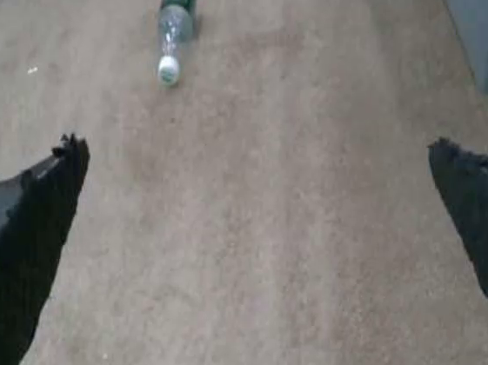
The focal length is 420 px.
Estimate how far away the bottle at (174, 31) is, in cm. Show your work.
True span ≈ 5.9 cm
Edges: (158, 31), (193, 33)
Apparent span = sqrt((193 - 158)^2 + (33 - 31)^2) = 35 px
Depth = focal length * true span / apparent span = 420 * 5.9 / 35 = 70.8 cm
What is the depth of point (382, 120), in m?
0.538
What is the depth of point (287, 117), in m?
0.581
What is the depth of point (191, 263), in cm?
49.9
